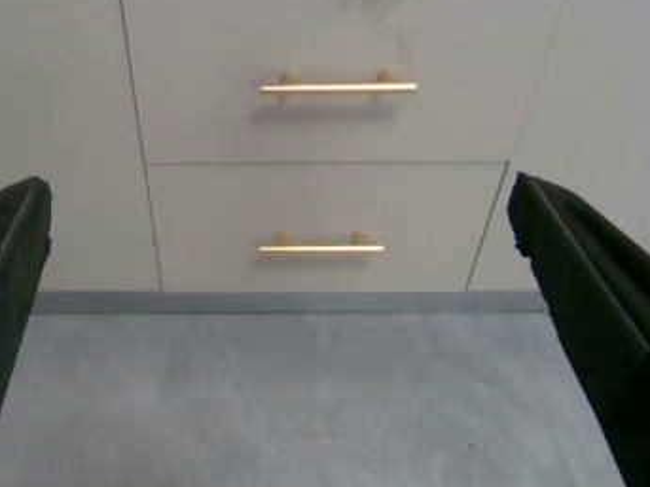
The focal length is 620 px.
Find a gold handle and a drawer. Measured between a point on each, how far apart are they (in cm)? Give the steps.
Gold handle: pixel (361, 245), depth ≈ 74.7 cm
Drawer: pixel (415, 205), depth ≈ 70.3 cm
Difference in the image plane ≈ 7.2 cm
Depth difference = 74.7 - 70.3 = 4.4 cm
Total distance = √(difference in the image plane² + depth difference²) = √(7.2² + 4.4²) = 8.4 cm
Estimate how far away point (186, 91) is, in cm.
59.8
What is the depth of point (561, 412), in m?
0.720
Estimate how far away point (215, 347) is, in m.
0.794
